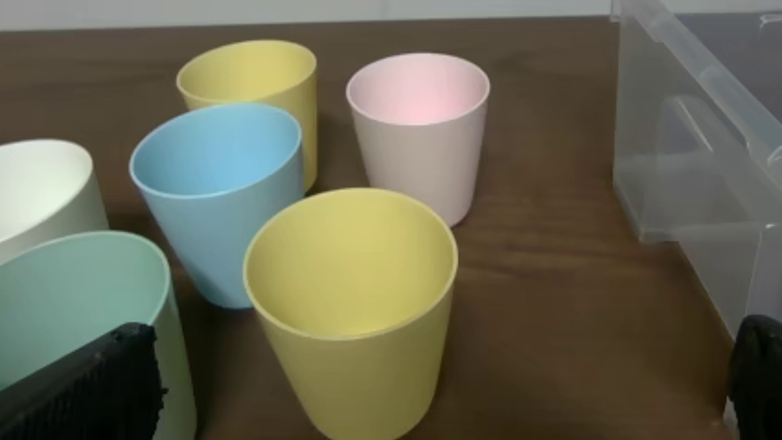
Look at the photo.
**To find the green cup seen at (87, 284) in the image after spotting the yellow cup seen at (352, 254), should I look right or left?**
left

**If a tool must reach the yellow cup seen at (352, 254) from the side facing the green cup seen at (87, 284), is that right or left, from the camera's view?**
left

